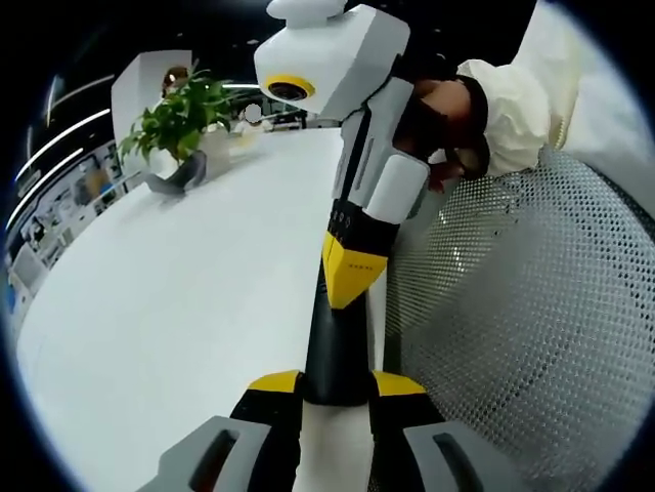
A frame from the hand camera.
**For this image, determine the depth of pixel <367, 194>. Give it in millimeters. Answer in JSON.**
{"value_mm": 88}

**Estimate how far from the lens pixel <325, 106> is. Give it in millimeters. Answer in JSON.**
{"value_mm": 106}

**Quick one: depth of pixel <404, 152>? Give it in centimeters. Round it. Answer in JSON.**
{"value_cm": 8}

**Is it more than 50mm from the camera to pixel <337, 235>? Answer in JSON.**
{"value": true}

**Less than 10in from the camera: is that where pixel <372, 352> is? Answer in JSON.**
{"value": true}

